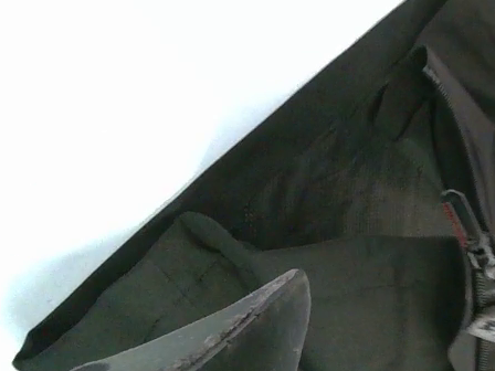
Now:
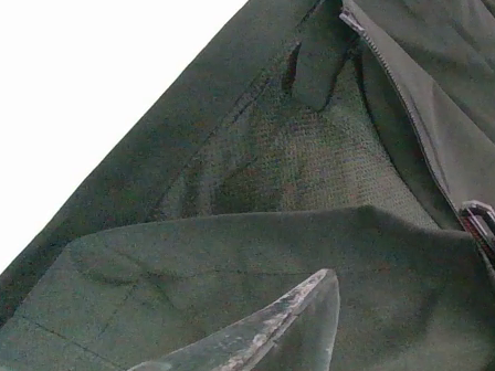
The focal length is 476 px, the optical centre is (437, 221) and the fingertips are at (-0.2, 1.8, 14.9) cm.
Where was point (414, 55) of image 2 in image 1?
[483, 104]
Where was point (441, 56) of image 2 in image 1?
out of view
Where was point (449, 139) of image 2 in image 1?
out of view
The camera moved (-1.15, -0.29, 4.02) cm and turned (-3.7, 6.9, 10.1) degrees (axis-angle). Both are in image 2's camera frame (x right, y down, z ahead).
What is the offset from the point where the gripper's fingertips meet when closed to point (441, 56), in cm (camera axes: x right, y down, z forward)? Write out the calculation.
In image 1: out of view, so can't triangulate
Depth by eye ≈ 36.0 cm
Right of the camera = (x − centre x) × depth / focal length = (441 − 437) × 36.0 / 476 = 0.3 cm
Down from the camera = (y − centre y) × depth / focal length = (56 − 221) × 36.0 / 476 = -12.5 cm
From the fingertips = (right, down, depth) − fingertips = (0.3, -12.5, 36.0) − (-0.2, 1.8, 14.9) = (0.5, -14.3, 21.1) cm
Between the fingers? no
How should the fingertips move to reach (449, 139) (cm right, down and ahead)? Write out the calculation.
In image 1: out of view, so can't triangulate
Depth by eye ≈ 31.8 cm
Right of the camera = (x − centre x) × depth / focal length = (449 − 437) × 31.8 / 476 = 0.8 cm
Down from the camera = (y − centre y) × depth / focal length = (139 − 221) × 31.8 / 476 = -5.5 cm
From the fingertips = (right, down, depth) − fingertips = (0.8, -5.5, 31.8) − (-0.2, 1.8, 14.9) = (1.0, -7.3, 16.9) cm
Between the fingers? no
